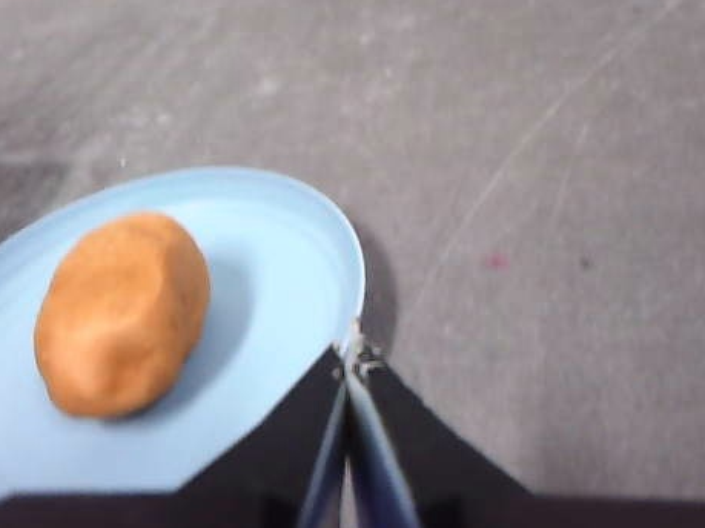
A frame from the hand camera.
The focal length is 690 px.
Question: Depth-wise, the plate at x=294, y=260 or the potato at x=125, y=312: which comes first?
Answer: Going with the potato.

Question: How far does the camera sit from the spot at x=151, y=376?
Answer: Close to 25 centimetres.

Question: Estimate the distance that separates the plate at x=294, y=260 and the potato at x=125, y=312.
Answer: Best guess: 10 centimetres.

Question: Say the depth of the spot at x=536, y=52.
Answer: 44 centimetres from the camera.

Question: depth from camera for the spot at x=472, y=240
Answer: 32 centimetres from the camera.

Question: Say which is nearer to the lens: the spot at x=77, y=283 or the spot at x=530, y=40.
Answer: The spot at x=77, y=283, it seems.

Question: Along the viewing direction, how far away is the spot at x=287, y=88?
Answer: That's 47 centimetres.

